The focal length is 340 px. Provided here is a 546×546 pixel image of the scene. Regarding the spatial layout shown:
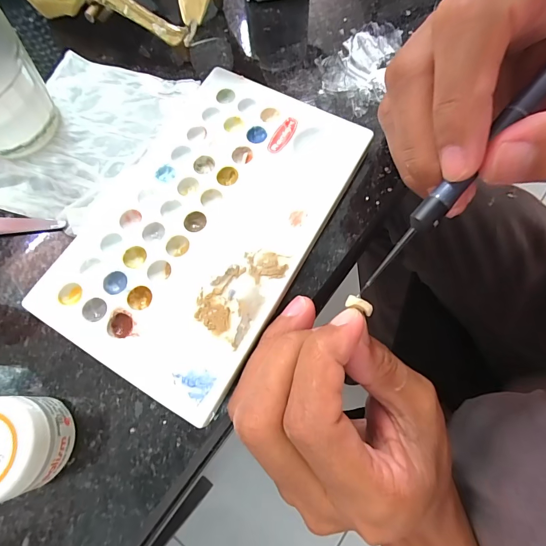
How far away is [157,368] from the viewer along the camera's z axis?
134 millimetres

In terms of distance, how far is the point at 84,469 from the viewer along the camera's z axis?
0.13 meters

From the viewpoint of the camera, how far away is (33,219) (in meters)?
0.17

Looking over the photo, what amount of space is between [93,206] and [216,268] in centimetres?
7.3

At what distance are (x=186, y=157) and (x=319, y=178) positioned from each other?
0.07 metres

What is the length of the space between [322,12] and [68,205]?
18.9 centimetres

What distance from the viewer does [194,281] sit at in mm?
146

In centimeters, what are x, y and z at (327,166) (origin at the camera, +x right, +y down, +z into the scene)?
(2.6, -5.1, 16.5)

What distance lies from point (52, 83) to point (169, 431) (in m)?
0.20

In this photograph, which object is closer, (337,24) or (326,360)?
(326,360)

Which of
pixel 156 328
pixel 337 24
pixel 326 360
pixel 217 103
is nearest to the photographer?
pixel 326 360

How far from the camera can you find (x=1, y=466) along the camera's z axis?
110 millimetres

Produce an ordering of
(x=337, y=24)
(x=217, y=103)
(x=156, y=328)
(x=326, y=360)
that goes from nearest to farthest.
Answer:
(x=326, y=360)
(x=156, y=328)
(x=217, y=103)
(x=337, y=24)

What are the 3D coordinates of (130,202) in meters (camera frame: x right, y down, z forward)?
(-0.068, -0.033, 0.163)

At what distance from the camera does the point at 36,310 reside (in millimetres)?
144

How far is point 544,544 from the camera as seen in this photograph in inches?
4.96

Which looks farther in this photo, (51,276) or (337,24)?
(337,24)

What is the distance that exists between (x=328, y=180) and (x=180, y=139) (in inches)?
3.05

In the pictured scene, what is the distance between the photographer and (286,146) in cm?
16.8

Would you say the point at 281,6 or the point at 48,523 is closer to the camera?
the point at 48,523

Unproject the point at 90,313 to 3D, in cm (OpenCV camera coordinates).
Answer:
(-7.8, 1.7, 14.7)

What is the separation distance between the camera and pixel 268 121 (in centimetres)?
17.6

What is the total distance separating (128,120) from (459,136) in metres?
0.17
